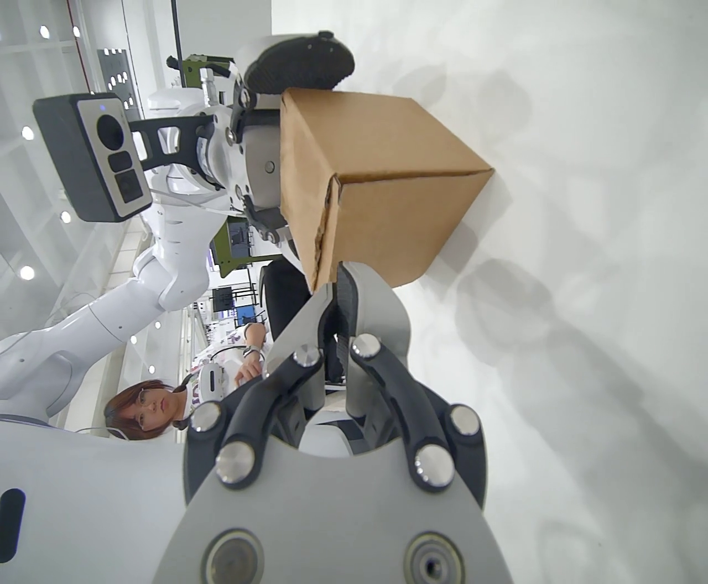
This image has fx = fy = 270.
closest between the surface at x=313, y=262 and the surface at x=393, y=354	surface at x=393, y=354
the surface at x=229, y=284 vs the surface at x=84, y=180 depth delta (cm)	515
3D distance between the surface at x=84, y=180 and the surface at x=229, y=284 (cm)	564
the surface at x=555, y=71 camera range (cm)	9
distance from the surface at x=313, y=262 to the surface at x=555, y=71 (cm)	13
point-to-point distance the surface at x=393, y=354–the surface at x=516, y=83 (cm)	12
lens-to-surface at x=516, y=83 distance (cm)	10
